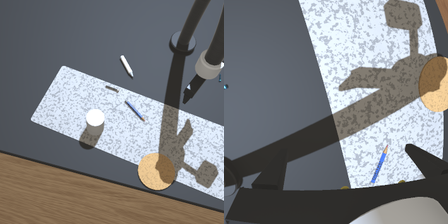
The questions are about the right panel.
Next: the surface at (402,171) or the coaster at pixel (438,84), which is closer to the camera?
coaster at pixel (438,84)
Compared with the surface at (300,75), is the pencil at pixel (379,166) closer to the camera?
no
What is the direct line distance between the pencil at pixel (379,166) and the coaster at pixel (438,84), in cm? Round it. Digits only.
19
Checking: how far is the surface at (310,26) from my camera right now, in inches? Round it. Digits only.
10
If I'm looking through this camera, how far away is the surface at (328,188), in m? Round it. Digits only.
0.33
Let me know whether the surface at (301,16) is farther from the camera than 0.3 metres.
no
